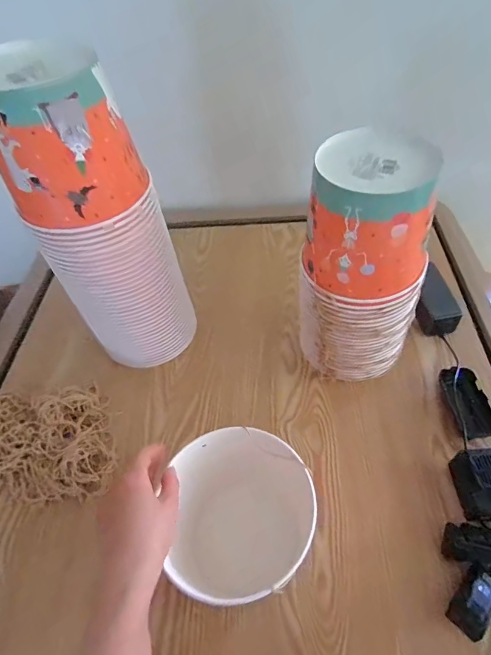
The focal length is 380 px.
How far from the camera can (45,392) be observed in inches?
23.16

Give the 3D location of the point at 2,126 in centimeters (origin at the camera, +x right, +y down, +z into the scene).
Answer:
(-21.7, -18.0, 37.6)

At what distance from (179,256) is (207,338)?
0.224 metres

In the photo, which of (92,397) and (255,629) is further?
(92,397)

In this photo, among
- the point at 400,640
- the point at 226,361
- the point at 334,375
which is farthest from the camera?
the point at 226,361

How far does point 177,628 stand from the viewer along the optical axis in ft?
1.363

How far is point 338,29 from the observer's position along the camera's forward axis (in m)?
0.714

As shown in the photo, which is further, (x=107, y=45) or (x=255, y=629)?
(x=107, y=45)

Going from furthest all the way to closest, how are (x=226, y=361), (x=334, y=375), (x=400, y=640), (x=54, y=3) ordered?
(x=54, y=3) > (x=226, y=361) > (x=334, y=375) > (x=400, y=640)

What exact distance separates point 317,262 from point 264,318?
0.730 ft

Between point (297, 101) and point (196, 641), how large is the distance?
89.5cm

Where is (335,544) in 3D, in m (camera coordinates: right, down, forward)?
(0.113, 0.270, 0.453)

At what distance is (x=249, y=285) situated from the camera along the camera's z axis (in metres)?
0.714

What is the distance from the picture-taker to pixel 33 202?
428 mm

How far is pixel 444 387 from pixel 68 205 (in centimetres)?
54.2

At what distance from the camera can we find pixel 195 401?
1.954 ft

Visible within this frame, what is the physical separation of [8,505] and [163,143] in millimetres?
731

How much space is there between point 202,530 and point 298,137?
0.754 metres

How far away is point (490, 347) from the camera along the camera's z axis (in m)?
0.595

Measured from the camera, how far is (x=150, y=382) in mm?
624

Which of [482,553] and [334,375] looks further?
[334,375]

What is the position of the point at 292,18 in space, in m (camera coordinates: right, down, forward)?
(0.087, -0.552, 0.720)

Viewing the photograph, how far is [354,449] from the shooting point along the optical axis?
1.710 feet
